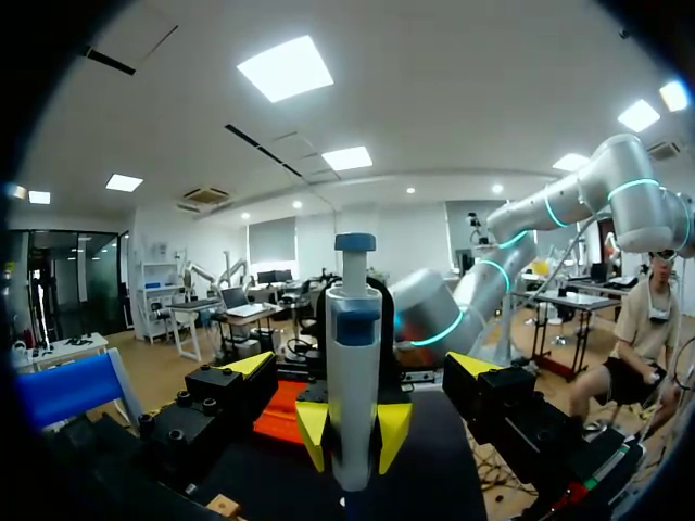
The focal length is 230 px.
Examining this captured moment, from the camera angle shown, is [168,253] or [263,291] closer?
[168,253]

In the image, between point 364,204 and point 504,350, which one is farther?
point 364,204

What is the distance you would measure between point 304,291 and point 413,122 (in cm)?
223.4

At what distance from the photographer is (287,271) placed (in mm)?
5611

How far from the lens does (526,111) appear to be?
1.44 m

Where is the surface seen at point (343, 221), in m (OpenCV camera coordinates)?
(-0.345, -1.158, 5.292)

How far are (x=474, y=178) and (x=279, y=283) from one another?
4.87m

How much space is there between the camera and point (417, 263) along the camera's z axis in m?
5.00

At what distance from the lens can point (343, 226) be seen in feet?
17.38

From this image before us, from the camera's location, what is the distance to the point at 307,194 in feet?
13.44

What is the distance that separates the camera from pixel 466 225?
4824 mm

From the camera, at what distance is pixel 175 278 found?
3.68m

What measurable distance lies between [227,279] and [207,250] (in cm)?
263.6

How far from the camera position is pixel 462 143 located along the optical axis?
7.982ft

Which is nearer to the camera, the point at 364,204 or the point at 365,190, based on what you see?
the point at 365,190

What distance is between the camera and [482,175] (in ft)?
10.51

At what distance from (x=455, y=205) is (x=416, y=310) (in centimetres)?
525.8

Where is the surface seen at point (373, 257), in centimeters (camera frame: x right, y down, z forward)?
(32.6, -31.0, 517.4)

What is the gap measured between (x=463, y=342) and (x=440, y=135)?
8.955ft

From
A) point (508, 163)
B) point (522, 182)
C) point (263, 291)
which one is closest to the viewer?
point (508, 163)

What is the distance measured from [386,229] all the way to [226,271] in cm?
347.2

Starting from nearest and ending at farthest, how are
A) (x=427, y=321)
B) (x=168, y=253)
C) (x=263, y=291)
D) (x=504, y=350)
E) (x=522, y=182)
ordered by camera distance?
1. (x=427, y=321)
2. (x=504, y=350)
3. (x=522, y=182)
4. (x=168, y=253)
5. (x=263, y=291)

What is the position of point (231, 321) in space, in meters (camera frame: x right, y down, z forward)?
(-1.079, 0.429, 1.724)
